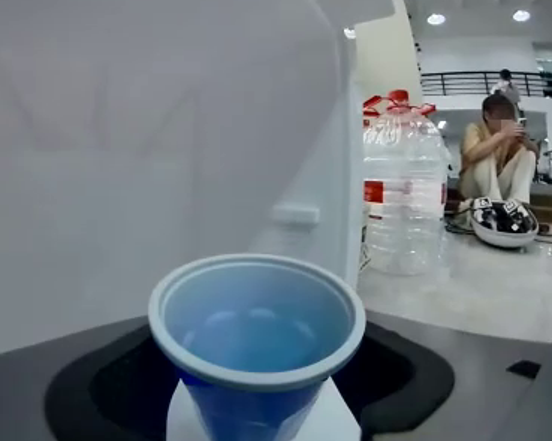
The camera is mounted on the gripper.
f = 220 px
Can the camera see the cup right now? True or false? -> True
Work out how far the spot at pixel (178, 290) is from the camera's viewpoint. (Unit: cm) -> 8.4 centimetres
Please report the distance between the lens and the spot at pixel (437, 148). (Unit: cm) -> 53.3 centimetres
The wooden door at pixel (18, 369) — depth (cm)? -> Not in view
